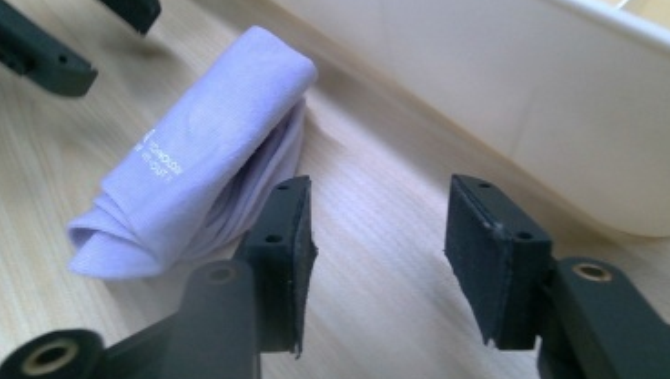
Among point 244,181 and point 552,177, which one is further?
point 244,181

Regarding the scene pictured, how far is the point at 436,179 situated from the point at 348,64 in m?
0.070

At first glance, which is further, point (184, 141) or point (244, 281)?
point (184, 141)

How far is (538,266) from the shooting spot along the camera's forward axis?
71 millimetres

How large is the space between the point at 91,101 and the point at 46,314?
10.6 centimetres

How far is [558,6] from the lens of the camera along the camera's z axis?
3.09 inches

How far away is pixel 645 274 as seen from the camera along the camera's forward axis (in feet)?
0.399

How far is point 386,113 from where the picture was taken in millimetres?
166

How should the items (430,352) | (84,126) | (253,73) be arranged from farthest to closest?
(84,126) > (253,73) > (430,352)

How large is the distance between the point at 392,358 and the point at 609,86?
9.6cm

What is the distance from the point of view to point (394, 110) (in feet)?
0.544

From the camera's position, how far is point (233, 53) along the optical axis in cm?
15.0

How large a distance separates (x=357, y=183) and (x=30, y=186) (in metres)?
0.154

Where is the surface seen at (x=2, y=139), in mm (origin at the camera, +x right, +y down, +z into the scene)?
(-169, -26, 203)

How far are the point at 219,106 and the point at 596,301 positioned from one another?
0.409 feet

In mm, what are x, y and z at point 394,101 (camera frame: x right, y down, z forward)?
(25, -38, 168)

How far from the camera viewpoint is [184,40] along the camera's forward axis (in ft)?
0.693

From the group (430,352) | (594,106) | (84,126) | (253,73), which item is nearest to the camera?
(594,106)

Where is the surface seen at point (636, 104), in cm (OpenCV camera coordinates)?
(6.5, -1.8, 8.2)

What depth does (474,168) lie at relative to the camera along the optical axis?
5.82 inches

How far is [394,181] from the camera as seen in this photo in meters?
0.152

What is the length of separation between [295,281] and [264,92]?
8.5 cm

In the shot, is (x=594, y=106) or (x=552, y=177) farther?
(x=552, y=177)
